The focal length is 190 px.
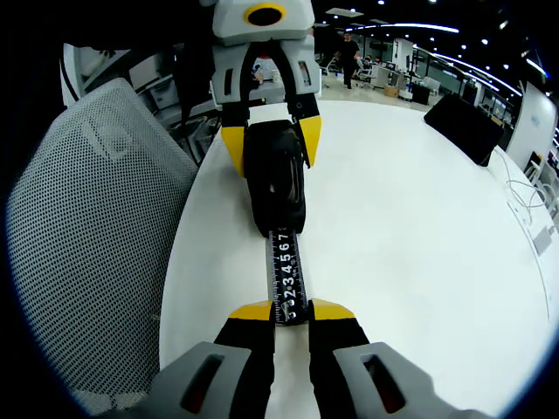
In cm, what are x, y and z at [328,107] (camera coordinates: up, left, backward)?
(26.6, -10.5, -39.9)

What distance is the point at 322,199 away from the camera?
0.196 meters

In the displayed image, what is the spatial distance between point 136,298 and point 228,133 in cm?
18.3

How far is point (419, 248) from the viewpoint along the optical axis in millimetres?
146

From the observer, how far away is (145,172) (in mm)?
170

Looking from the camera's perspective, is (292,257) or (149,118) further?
(149,118)

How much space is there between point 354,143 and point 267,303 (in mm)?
269

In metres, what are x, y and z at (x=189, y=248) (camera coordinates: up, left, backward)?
(-0.034, 0.097, -0.166)

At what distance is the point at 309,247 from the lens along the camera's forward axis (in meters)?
0.159

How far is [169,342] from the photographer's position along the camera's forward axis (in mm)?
104

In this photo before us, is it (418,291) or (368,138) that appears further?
(368,138)

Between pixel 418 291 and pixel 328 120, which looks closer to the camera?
pixel 418 291

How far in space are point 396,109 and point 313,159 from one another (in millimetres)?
480

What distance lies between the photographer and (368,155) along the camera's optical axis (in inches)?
9.76

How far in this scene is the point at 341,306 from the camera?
0.092 m

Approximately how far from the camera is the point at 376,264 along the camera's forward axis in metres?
0.142

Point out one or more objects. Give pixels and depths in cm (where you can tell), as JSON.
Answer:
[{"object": "case", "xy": [276, 179], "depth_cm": 13.2}, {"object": "grey mesh chair", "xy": [95, 217]}]

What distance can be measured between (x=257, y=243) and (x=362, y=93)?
4.091 meters
